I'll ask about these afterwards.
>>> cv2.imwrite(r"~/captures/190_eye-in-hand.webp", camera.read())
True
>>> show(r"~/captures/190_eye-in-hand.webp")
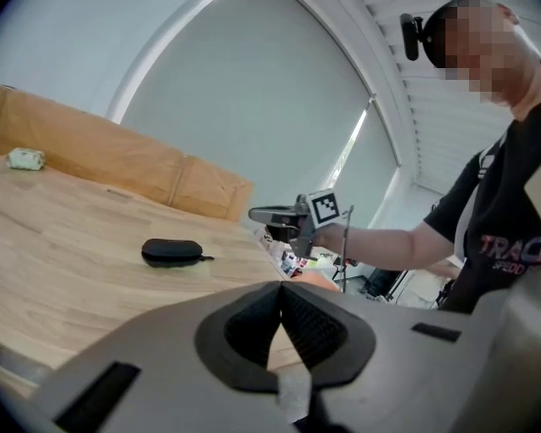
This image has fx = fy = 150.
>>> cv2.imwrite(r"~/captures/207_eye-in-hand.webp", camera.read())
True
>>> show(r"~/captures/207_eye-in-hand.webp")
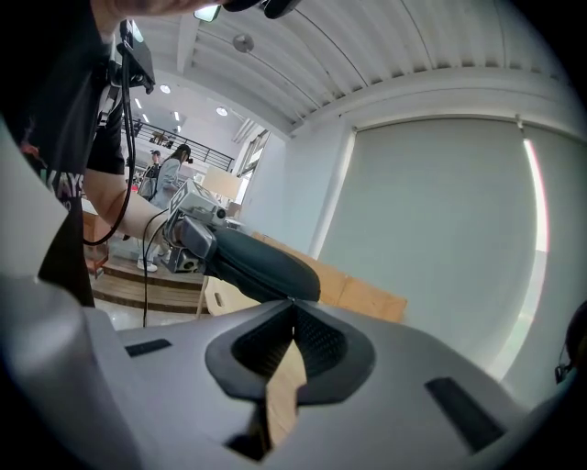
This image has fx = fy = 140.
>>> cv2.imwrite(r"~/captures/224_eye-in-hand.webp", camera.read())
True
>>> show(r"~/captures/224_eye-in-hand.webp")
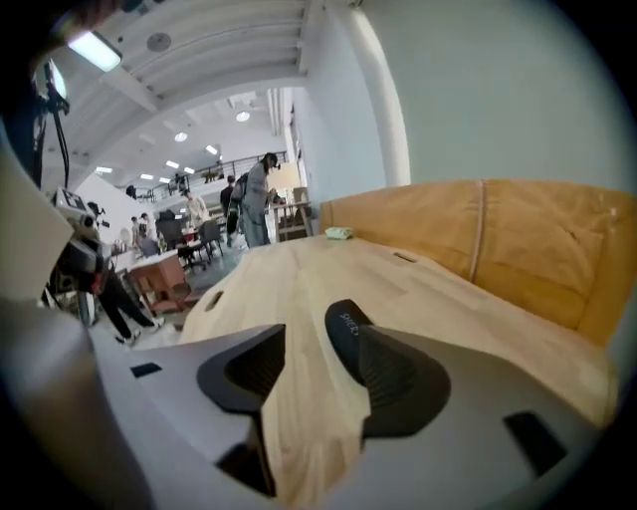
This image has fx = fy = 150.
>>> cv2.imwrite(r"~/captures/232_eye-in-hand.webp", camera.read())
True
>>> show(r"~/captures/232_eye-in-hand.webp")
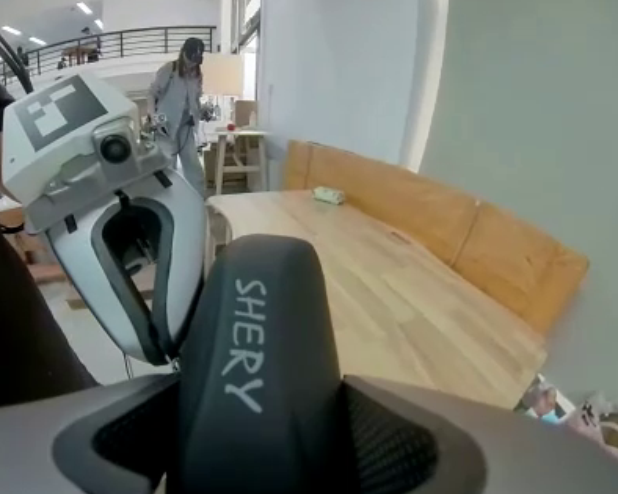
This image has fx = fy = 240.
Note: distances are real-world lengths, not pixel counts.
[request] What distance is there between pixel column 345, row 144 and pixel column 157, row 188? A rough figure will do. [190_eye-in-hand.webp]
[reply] approximately 169 cm
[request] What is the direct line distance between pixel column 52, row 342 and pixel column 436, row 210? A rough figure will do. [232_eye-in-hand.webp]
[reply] approximately 113 cm
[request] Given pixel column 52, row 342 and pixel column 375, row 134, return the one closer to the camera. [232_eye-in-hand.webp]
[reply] pixel column 52, row 342
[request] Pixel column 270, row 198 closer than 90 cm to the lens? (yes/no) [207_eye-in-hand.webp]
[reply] no
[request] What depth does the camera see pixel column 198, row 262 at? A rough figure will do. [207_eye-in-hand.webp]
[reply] approximately 21 cm
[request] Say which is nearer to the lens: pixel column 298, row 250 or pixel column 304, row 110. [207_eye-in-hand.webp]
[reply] pixel column 298, row 250
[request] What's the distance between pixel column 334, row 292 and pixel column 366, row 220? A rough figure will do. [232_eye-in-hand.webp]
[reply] approximately 62 cm
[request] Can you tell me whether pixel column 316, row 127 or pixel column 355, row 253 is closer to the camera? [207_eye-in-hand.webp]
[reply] pixel column 355, row 253
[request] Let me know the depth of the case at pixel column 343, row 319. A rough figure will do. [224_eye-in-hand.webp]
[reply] approximately 18 cm
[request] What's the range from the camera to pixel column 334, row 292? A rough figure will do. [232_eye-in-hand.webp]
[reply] approximately 65 cm
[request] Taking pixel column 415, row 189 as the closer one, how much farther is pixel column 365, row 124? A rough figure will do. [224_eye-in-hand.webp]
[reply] approximately 19 cm
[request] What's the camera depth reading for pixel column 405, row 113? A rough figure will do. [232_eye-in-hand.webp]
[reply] approximately 103 cm
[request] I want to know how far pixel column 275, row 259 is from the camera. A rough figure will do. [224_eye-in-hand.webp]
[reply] approximately 72 cm
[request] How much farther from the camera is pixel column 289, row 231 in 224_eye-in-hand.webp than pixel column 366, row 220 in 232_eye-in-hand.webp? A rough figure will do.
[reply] 82 cm
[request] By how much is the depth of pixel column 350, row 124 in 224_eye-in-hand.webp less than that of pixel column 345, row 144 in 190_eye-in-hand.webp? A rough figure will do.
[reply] 59 cm
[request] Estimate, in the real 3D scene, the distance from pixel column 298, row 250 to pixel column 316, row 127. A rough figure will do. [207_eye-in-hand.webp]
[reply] approximately 174 cm
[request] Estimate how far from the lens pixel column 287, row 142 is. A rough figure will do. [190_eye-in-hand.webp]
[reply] approximately 109 cm
